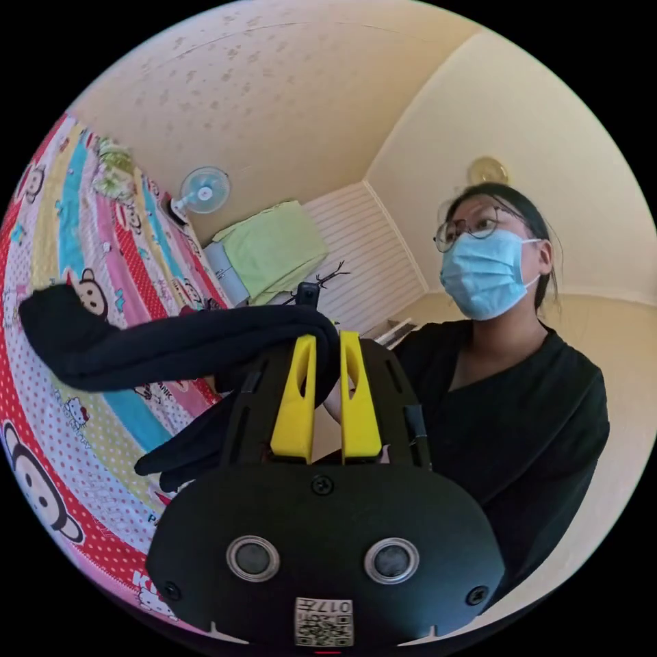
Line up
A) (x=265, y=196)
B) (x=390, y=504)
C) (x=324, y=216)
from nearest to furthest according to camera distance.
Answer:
1. (x=390, y=504)
2. (x=265, y=196)
3. (x=324, y=216)

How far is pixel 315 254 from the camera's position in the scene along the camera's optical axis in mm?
2136

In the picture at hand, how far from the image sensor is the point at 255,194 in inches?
59.68

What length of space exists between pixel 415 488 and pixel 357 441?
0.027 meters

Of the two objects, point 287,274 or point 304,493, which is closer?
point 304,493

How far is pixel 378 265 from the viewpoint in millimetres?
2528

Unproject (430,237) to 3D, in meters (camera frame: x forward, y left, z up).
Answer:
(2.029, -1.217, 1.213)

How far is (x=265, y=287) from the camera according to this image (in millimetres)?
1987

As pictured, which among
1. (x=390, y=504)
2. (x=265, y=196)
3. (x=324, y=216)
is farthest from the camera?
(x=324, y=216)

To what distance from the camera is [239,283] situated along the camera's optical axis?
1.911m

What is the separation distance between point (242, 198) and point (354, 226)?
1496 mm

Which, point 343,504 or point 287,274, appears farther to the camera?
point 287,274

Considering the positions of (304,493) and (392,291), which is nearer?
(304,493)

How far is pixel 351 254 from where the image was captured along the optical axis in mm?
2422

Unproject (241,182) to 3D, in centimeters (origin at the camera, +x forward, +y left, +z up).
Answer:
(124.0, 78.2, 132.6)

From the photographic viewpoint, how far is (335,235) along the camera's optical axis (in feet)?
7.671

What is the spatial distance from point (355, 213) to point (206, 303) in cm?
233.4

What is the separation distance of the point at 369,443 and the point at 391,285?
2.806 meters

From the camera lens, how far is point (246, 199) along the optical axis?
4.969 feet

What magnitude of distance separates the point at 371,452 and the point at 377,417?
0.015m

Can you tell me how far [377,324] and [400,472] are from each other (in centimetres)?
273.1

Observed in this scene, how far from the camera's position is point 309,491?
0.146 ft

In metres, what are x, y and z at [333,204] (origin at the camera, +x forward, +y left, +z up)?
(2.272, -0.020, 1.778)
